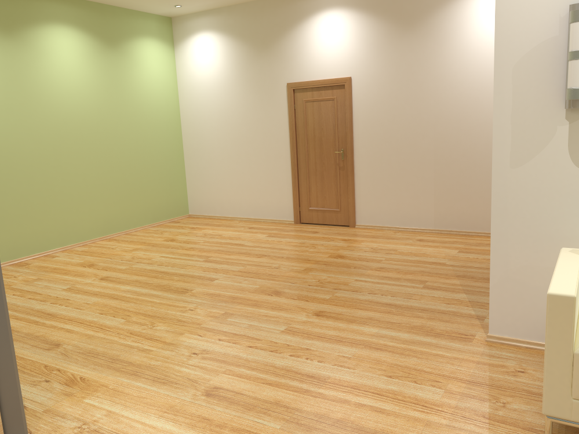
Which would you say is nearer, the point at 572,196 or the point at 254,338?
the point at 572,196

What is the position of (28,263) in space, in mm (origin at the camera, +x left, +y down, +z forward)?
(3228, 580, 6355)

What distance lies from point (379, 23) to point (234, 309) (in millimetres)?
4382

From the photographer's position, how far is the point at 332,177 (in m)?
7.51

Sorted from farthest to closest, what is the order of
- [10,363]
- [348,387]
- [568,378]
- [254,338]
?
[254,338]
[348,387]
[10,363]
[568,378]

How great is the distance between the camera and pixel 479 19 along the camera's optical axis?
611cm

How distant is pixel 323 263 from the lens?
5.65 meters

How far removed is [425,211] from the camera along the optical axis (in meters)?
6.87

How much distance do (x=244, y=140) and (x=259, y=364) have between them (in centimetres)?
531

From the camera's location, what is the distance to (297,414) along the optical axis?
2.76 m

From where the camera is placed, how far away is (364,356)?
3.39 meters

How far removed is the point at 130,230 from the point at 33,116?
2.20m

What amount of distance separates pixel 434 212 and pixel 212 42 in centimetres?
437

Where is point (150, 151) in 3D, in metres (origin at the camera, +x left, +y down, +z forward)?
(2.22, -1.05, 8.25)

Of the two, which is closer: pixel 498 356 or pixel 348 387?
pixel 348 387

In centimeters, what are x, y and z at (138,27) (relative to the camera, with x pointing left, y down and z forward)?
(232, -291, 792)

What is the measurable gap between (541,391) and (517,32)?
82.7 inches

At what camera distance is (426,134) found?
21.9ft

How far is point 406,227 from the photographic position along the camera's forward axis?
704cm

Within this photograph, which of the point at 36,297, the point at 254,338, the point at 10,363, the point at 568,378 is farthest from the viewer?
the point at 36,297

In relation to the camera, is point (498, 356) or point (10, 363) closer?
point (10, 363)

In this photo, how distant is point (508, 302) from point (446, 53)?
397cm

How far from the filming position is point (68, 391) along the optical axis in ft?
10.3
